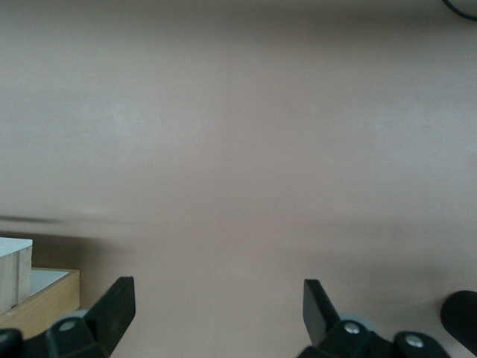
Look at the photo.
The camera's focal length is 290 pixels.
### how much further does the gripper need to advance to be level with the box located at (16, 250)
9.8 in

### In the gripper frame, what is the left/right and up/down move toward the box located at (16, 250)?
12.4 in left and 2.8 in down

